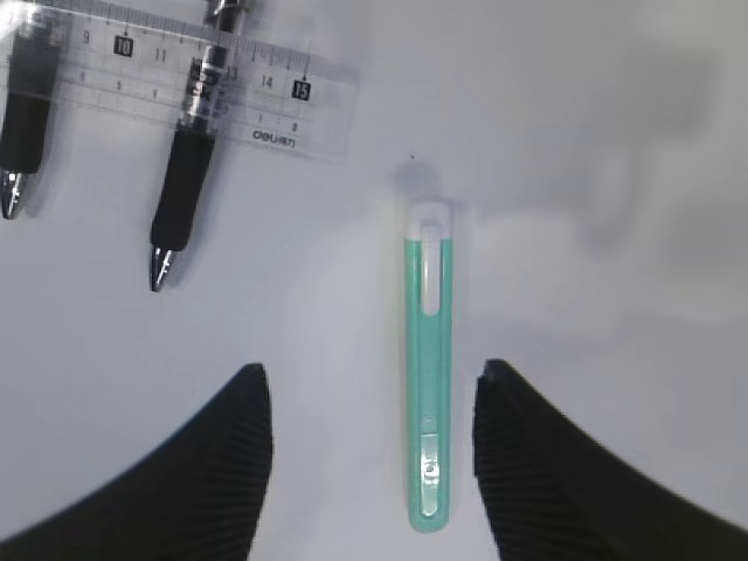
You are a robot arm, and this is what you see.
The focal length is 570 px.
Seen from the camera, the green knife at pixel <428, 373> lies at a depth of 20cm.
